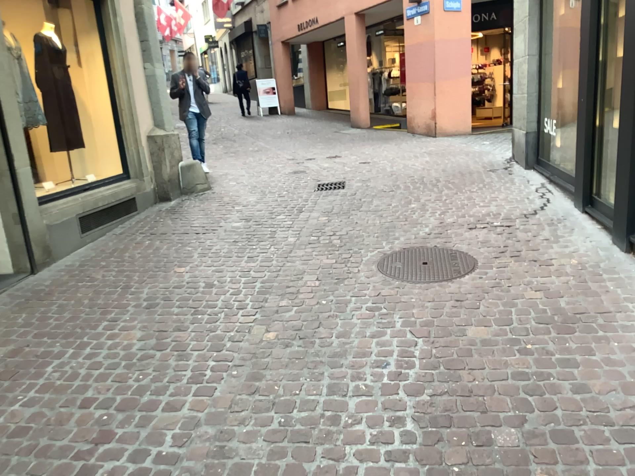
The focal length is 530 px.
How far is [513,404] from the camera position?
218cm

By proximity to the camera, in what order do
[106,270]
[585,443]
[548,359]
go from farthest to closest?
[106,270] > [548,359] > [585,443]

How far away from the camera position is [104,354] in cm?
295

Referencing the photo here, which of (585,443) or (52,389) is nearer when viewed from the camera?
(585,443)

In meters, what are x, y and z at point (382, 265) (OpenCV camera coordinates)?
(0.52, 0.20, 3.88)

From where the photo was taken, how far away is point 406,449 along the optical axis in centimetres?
201

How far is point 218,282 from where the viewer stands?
3.84 m

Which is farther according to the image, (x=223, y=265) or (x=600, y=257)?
(x=223, y=265)

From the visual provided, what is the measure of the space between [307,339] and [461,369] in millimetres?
854

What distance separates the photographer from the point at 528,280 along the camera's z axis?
3.32 meters

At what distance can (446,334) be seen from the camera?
2.79 m

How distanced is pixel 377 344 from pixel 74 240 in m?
3.20

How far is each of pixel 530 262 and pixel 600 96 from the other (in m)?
1.69

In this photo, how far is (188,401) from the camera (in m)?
2.47

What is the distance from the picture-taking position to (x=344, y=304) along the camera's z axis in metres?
3.30

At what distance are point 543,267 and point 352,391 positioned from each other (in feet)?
5.90

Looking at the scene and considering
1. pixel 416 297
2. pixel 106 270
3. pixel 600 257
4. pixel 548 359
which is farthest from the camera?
pixel 106 270

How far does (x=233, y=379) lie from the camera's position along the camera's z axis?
2613mm

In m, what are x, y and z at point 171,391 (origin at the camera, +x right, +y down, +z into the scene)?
(-0.69, 0.75, 2.56)

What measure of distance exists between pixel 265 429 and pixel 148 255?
269cm

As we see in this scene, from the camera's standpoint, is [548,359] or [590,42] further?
[590,42]

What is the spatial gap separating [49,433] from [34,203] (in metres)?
2.56

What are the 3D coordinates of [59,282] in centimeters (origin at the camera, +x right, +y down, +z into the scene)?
(-194, 34, 404)
